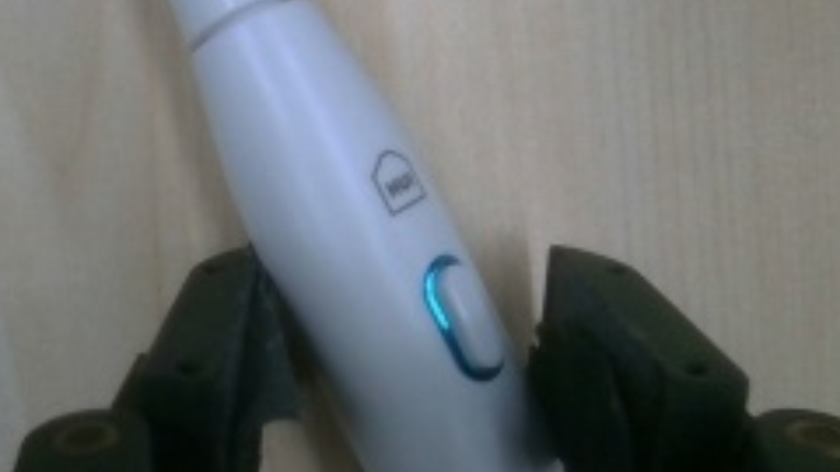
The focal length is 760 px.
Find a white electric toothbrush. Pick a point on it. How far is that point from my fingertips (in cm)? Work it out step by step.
Where the fingertips would meet: at (394, 299), depth ≈ 11.2 cm
White electric toothbrush: at (358, 246), depth ≈ 8.5 cm
Forward = object depth − fingertip depth = 8.5 − 11.2 = -2.7 cm
Right of the fingertips ≈ -0.6 cm
Down from the fingertips ≈ -0.7 cm
Straight-line distance = √(forward² + right² + down²) = √((-2.7)² + (-0.6)² + (-0.7)²) = 2.9 cm
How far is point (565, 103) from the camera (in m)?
0.12
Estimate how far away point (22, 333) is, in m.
0.11
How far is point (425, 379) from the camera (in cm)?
8.7
